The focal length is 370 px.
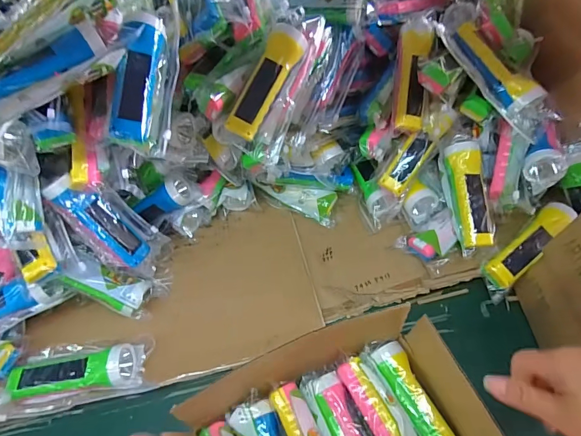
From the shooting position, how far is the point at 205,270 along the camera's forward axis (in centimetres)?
63.4

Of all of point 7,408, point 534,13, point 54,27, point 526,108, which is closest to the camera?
point 54,27

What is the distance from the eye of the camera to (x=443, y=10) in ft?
2.146

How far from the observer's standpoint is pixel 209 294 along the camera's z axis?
2.008 ft

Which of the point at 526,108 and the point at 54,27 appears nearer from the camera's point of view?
the point at 54,27

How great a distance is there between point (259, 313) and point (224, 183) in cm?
23.7

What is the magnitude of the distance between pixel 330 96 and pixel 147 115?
27.6cm

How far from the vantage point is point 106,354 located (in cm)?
49.9

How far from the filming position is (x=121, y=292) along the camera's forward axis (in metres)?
0.544

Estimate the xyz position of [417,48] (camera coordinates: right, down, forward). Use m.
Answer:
(0.203, -0.271, 0.596)

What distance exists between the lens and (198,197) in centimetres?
64.9

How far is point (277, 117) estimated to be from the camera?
1.749 ft

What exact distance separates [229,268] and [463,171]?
0.411 metres

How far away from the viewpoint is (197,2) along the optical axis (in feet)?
1.719

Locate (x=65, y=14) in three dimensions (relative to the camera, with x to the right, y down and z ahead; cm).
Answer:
(-26.3, -23.7, 43.6)

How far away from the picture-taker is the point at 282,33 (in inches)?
20.10

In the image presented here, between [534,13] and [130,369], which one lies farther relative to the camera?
[534,13]

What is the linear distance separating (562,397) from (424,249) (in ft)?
1.034

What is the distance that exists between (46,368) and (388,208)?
561 millimetres

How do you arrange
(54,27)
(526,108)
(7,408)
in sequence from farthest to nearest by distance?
1. (526,108)
2. (7,408)
3. (54,27)

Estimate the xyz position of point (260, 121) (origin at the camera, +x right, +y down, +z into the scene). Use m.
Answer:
(-0.042, -0.135, 0.524)

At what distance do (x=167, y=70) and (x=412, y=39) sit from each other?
0.382 m

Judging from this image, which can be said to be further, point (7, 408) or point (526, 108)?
point (526, 108)
